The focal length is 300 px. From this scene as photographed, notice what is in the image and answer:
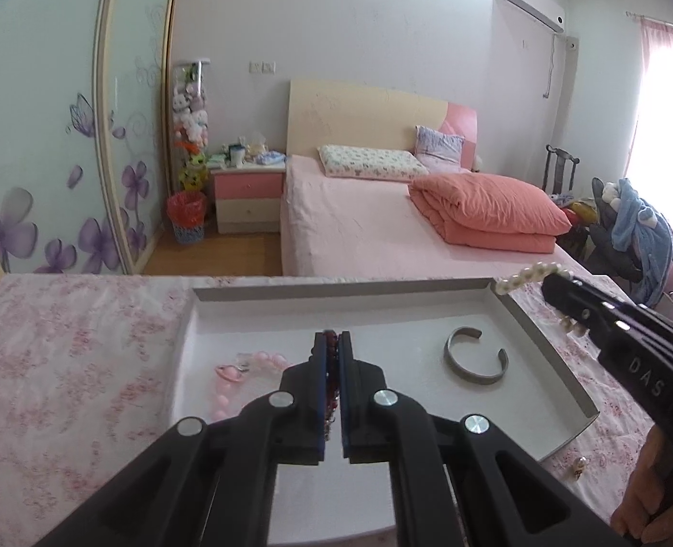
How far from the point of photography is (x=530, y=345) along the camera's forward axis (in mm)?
253

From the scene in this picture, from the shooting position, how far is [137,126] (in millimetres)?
1243

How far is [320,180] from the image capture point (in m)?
1.58

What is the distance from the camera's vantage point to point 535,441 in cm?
17.5

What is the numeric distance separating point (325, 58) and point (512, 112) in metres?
1.72

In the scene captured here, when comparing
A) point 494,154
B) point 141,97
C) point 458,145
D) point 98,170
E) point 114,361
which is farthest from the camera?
point 494,154

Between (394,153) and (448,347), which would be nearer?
(448,347)

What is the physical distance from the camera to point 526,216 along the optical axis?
106.5cm

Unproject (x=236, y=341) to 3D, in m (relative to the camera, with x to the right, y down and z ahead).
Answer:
(-0.087, 0.060, 0.244)

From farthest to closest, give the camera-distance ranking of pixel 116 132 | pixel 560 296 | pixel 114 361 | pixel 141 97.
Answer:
pixel 141 97 > pixel 116 132 > pixel 114 361 > pixel 560 296

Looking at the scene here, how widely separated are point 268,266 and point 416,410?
5.325 feet

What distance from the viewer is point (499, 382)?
23.1 centimetres

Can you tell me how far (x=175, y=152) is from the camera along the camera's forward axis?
1.70 metres

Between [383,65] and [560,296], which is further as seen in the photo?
[383,65]

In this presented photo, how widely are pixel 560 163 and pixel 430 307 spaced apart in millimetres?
2630

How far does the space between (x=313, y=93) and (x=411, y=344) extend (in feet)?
6.40

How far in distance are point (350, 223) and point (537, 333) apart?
98.2 centimetres

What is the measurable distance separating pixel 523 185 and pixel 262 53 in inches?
70.75

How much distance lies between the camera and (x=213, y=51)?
1.45 metres

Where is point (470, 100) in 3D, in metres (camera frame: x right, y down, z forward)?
(1.108, -1.414, 1.938)

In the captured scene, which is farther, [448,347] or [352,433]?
[448,347]

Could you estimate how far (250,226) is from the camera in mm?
1882

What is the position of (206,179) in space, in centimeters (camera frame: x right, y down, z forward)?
(-85.5, -61.6, 174.0)
